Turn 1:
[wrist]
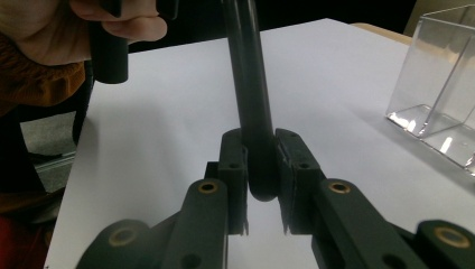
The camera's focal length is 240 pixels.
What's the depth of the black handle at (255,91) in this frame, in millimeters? 82 mm.
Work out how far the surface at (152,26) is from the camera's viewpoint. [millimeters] 160 mm.
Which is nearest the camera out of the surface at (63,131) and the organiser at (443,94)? The organiser at (443,94).
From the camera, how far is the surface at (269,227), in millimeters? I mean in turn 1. 171 mm.
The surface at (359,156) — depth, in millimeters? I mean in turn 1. 217 mm.
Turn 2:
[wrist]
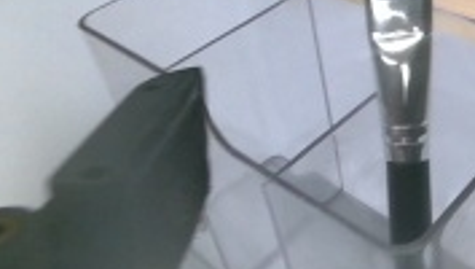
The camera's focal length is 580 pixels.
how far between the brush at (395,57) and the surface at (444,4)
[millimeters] 258 mm.
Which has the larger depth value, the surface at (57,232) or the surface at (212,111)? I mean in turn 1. The surface at (212,111).
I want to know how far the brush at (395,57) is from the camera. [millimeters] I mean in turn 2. 146 mm.
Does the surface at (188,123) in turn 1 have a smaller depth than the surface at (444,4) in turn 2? Yes.
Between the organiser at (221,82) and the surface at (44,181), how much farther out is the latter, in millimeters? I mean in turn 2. 119 mm.
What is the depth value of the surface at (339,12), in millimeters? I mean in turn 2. 177 mm.
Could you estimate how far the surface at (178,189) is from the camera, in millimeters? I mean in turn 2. 88 mm.
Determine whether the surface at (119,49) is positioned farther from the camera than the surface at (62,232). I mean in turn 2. Yes.
